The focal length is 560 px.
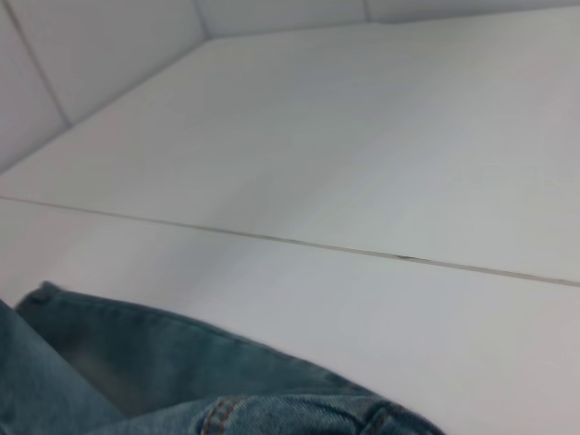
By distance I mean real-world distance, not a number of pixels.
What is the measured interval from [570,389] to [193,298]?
0.291m

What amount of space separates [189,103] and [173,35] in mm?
279

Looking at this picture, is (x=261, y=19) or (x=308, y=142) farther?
(x=261, y=19)

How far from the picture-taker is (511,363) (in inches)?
13.17

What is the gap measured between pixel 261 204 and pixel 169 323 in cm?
17.7

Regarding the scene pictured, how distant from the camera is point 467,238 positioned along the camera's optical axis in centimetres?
44.1

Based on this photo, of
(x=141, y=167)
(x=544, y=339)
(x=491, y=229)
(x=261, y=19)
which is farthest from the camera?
(x=261, y=19)

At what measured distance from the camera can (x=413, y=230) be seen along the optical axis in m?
0.468

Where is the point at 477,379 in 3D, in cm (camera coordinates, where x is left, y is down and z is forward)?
(-11.1, 9.6, 33.3)

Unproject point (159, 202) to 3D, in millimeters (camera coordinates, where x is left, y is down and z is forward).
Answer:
(150, -18, 650)

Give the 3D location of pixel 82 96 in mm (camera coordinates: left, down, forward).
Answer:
(355, -207, 976)

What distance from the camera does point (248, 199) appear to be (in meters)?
0.596

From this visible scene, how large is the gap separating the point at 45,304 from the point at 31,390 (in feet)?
0.380

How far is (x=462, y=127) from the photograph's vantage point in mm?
594

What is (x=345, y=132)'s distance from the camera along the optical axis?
0.663m

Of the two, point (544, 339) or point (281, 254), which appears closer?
point (544, 339)

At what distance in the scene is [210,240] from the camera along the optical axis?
21.59 inches

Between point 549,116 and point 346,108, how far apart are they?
0.818ft

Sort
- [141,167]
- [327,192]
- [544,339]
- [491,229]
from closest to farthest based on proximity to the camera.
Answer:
[544,339] → [491,229] → [327,192] → [141,167]

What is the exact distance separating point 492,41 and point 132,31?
2.093ft

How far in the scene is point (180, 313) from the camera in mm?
465

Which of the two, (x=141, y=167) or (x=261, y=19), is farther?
(x=261, y=19)

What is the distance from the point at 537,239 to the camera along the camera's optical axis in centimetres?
41.7
